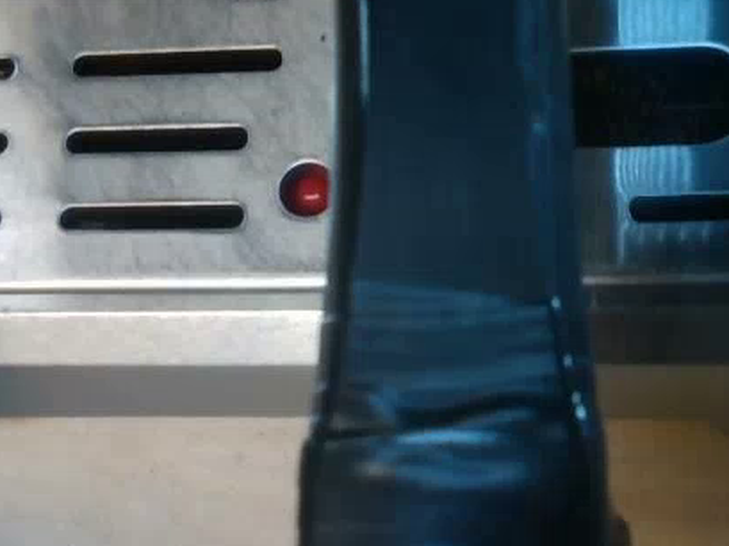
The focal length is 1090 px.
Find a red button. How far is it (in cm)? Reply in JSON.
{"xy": [303, 186], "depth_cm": 20.8}
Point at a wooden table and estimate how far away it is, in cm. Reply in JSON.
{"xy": [72, 505], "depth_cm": 26.2}
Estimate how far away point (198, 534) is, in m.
0.258
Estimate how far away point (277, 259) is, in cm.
20.6
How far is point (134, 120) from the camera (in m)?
0.214
